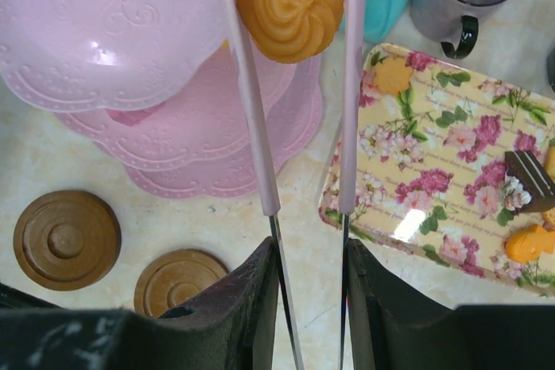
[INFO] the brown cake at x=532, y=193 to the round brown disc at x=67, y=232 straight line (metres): 0.493
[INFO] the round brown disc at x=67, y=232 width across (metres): 0.113
